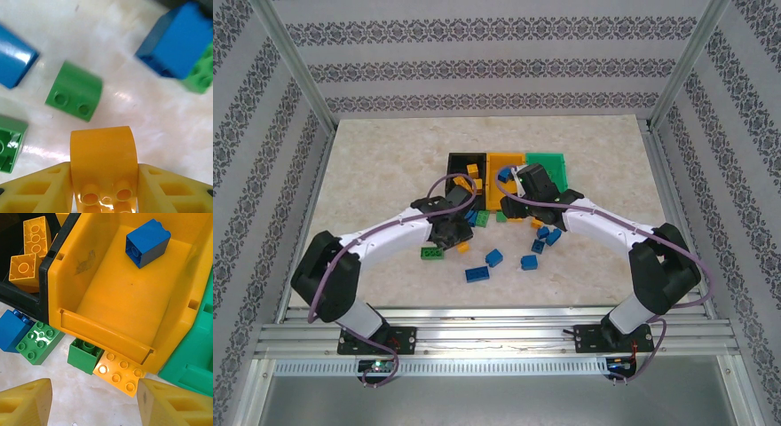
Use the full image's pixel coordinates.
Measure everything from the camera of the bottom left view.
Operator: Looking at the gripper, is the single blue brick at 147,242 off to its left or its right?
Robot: Right.
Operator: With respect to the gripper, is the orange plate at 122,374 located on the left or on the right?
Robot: Right.
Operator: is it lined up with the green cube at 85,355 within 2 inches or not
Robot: Yes.
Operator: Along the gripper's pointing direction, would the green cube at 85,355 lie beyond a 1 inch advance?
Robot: Yes.
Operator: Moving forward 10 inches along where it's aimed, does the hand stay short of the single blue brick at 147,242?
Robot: No.
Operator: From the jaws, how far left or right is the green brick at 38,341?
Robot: Left by 2.5 inches.
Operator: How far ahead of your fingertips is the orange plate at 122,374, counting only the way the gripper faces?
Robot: About 2.7 inches.
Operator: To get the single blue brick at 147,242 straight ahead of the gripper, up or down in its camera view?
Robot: Up.
